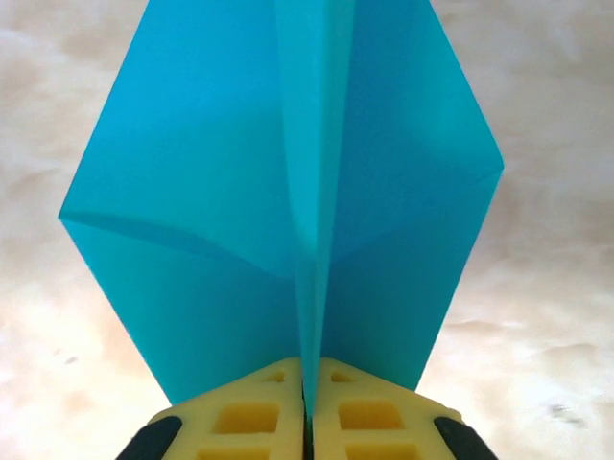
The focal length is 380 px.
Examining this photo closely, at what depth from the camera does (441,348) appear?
6.33 inches

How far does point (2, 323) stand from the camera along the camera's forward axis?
20.3 cm

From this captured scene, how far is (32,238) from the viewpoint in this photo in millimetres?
197

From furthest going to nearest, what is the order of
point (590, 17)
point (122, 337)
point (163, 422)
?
point (122, 337) → point (590, 17) → point (163, 422)

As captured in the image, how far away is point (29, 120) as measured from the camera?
0.641 ft

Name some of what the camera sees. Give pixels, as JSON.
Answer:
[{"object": "paper plane", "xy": [191, 240]}]

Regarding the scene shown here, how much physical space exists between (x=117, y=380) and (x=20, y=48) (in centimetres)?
18.0

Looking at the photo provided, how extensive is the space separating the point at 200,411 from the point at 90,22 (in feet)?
0.670

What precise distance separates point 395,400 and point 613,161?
143 mm

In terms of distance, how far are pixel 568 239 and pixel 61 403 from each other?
0.255m

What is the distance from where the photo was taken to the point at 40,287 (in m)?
0.197

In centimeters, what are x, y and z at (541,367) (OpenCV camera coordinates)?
(9.7, 5.5, 15.4)

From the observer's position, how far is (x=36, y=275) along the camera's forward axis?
0.197 meters

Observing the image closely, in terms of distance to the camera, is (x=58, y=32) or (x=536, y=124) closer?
(x=536, y=124)

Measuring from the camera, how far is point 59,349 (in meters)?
0.196

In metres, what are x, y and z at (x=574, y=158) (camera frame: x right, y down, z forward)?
(0.107, -0.030, 0.149)

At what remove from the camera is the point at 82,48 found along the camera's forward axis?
188 millimetres
